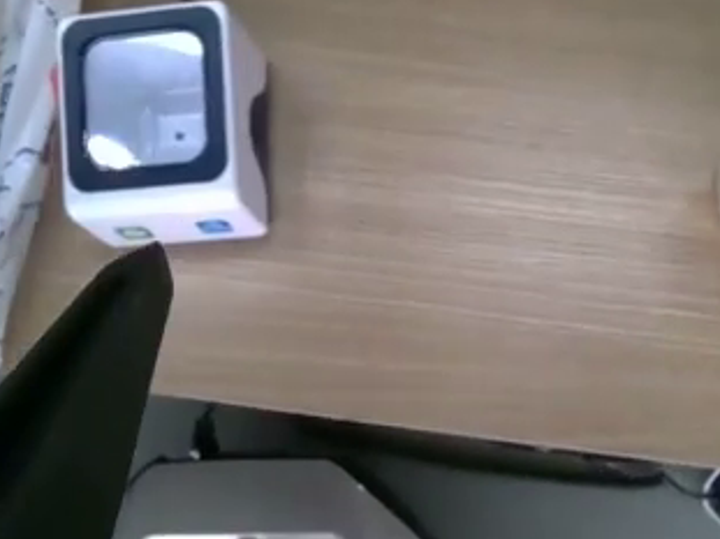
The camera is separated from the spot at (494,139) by 41.7 cm.
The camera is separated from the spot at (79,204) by 38.9 cm.
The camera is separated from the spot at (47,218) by 44.6 cm.
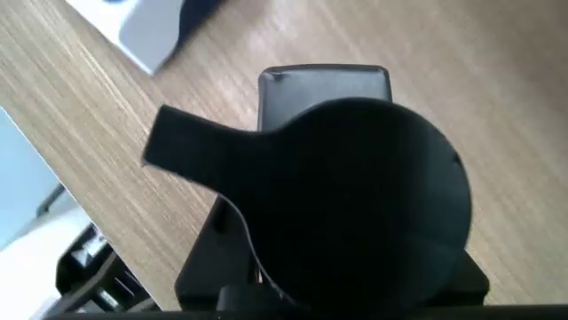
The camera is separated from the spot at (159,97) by 17.8 cm.
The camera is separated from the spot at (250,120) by 17.6 cm.
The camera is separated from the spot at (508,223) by 17.2 cm.
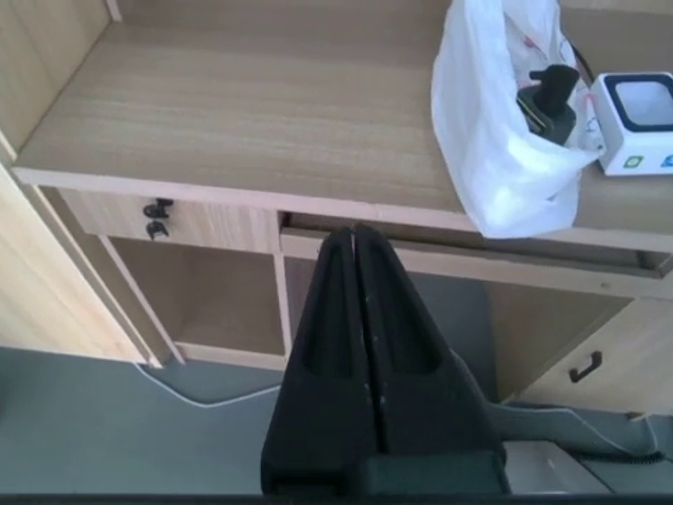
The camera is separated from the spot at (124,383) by 108.5 cm.
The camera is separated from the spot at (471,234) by 60.3 cm.
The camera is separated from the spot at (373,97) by 62.1 cm.
